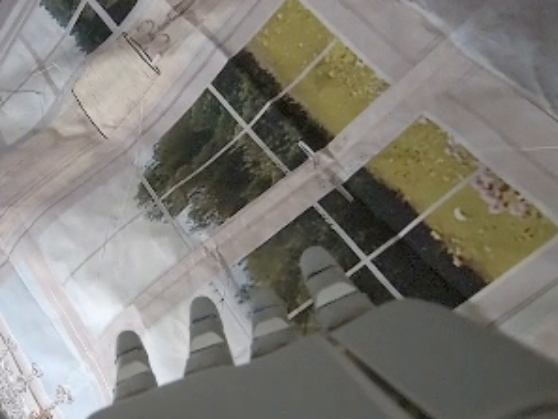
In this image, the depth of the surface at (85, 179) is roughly 52cm.
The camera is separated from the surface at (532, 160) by 46cm.
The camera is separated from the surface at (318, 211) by 47cm.
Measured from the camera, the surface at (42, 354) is 48cm away.
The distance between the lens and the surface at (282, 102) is 52cm.
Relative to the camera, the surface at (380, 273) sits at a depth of 44cm.
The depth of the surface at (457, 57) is 50cm.
